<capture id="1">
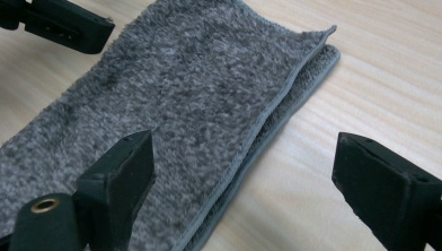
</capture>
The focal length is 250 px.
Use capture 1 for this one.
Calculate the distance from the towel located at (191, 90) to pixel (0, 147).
about 13.3 cm
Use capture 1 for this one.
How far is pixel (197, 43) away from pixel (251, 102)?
about 6.4 cm
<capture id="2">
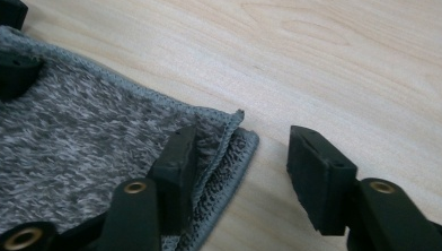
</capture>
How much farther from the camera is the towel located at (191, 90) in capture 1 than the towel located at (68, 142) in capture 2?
7.2 cm
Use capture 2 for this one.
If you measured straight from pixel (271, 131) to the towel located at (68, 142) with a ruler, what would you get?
about 8.9 cm
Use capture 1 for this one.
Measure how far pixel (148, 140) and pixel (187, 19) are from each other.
about 13.6 cm
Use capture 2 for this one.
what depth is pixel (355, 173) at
about 6.7 cm
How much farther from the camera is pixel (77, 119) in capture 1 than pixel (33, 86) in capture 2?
5.9 cm
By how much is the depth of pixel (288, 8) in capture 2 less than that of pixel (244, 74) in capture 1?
3.2 cm
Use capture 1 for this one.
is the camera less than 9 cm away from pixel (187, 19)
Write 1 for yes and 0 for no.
0
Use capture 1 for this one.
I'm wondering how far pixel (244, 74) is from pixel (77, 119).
about 11.9 cm
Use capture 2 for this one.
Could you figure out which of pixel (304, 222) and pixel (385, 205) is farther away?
pixel (304, 222)
